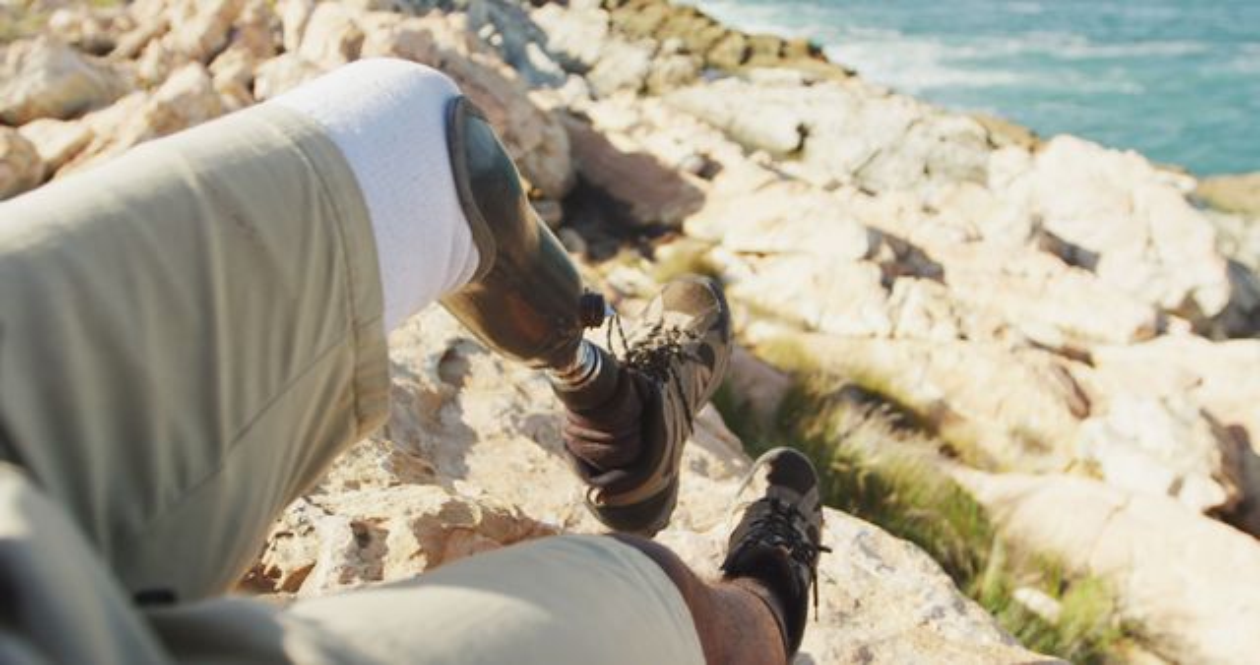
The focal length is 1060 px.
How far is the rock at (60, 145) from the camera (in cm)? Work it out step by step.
Edge pixels: (40, 160), (89, 125)
Actual size ~ 30.3 cm
Size in the image = sqrt((89 - 40)**2 + (160 - 125)**2) = 60 px
Depth = focal length * actual size / size in the image = 1060 * 30.3 / 60 = 535.3 cm
